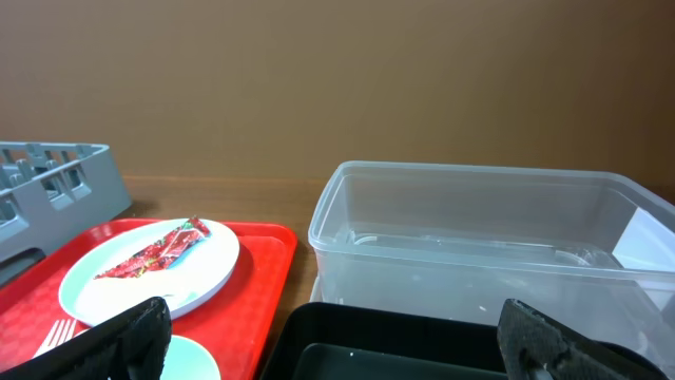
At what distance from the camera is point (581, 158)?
22.42 inches

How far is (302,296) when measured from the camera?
0.358 m

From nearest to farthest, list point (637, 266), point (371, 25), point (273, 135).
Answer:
point (637, 266), point (371, 25), point (273, 135)

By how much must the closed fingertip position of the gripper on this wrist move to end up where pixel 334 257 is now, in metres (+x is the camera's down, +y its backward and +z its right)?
(0.018, -0.172, 0.001)

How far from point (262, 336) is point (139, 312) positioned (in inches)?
9.49

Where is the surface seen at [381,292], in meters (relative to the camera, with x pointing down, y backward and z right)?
(0.086, -0.282, 0.039)

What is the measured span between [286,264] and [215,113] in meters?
0.348

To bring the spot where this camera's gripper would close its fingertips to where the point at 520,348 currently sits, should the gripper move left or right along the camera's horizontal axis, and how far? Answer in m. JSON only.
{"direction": "right", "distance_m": 0.046}

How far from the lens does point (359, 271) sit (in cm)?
27.2

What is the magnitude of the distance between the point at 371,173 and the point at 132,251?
1.036ft

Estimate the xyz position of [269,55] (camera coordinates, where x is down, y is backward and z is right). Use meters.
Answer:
(-0.217, -0.554, -0.105)

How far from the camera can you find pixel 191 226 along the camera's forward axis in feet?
1.472

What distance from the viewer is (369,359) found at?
28.7cm

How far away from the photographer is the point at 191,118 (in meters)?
0.619

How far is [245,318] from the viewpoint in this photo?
0.333m

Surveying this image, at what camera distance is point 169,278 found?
38.3cm

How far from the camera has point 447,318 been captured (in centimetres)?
28.4

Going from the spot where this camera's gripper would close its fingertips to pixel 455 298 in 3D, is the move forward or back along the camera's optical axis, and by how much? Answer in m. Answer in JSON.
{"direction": "forward", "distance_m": 0.172}

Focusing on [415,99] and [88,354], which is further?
[415,99]

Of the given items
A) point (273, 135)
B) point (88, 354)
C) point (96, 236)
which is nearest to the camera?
point (88, 354)

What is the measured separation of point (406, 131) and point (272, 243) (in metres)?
0.298

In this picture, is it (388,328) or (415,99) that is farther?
(415,99)

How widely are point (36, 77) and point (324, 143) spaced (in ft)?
1.777

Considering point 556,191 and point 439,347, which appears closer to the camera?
point 439,347

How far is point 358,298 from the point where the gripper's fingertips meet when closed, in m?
0.210

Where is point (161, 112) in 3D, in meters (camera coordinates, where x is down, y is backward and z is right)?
(-0.140, -0.621, -0.314)

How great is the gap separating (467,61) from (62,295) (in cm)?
59.6
